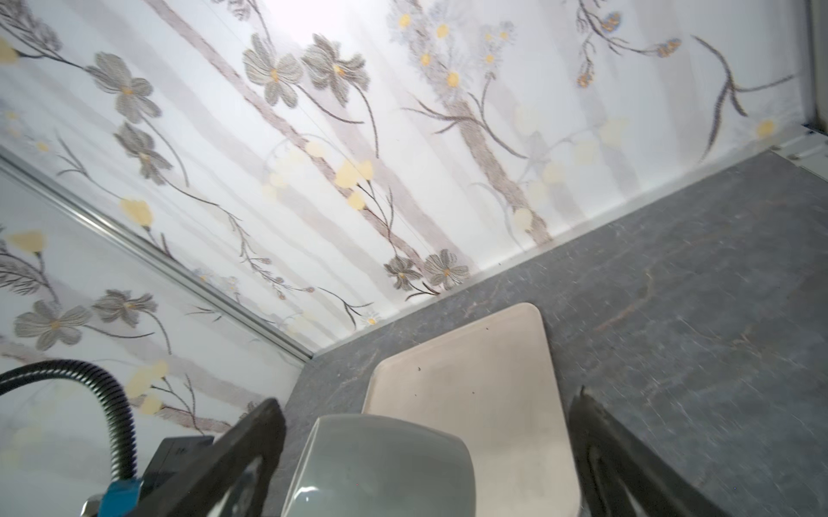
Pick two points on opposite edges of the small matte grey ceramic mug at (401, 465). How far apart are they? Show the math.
True span ≈ 10.6 cm
Opposite edges: (298, 465), (472, 465)
Span in pixels = 472 - 298 = 174 px
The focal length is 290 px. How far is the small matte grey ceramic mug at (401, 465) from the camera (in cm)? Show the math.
Depth = focal length * true span / span in pixels = 290 * 10.6 / 174 = 17.7 cm
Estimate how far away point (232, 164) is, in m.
0.59
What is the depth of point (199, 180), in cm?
62.5
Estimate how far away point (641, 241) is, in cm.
42.6
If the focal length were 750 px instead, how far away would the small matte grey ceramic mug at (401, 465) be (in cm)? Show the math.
Depth = focal length * true span / span in pixels = 750 * 10.6 / 174 = 45.7 cm
